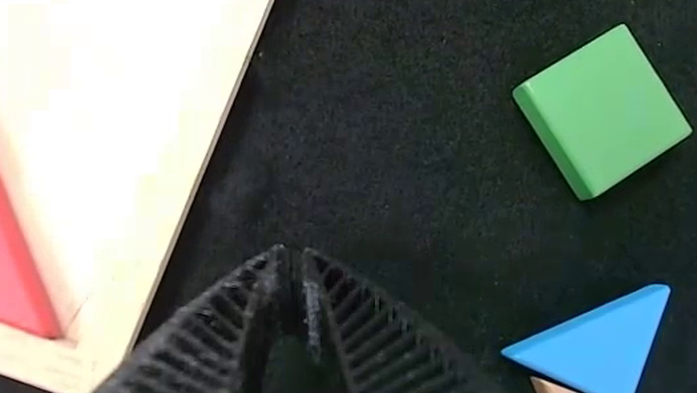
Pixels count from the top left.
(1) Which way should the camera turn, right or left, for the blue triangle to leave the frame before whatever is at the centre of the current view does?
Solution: left
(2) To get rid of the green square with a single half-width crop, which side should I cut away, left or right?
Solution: right
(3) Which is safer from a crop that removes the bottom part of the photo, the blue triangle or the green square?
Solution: the green square
